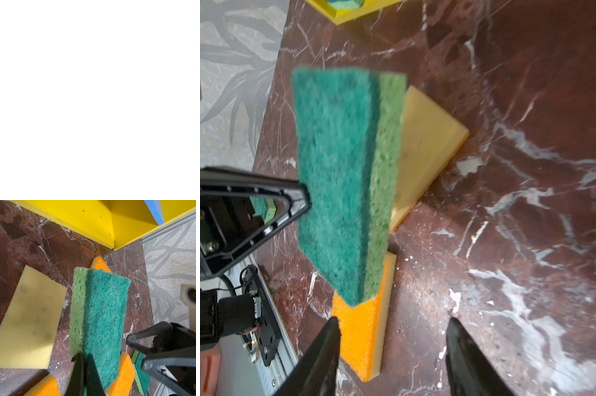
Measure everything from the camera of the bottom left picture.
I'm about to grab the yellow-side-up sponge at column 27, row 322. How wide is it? 7.1 cm
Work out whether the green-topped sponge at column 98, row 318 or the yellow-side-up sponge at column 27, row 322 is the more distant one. The yellow-side-up sponge
